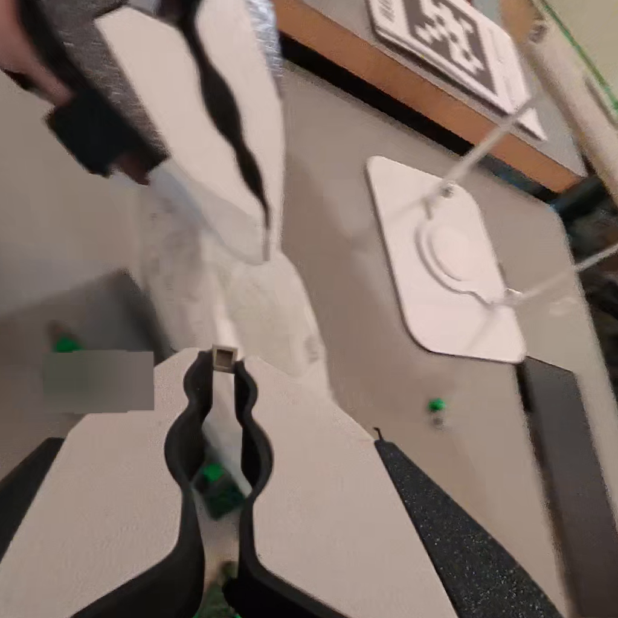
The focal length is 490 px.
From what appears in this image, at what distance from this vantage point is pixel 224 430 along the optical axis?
210 millimetres

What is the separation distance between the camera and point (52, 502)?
0.07m

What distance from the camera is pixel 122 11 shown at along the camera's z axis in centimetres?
15.4

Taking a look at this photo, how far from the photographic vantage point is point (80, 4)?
0.473 ft

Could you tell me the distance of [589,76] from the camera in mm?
437

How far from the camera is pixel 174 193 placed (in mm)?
174

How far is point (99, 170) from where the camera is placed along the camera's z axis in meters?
0.18

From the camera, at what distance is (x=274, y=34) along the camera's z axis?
200mm

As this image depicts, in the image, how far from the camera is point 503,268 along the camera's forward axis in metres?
0.63
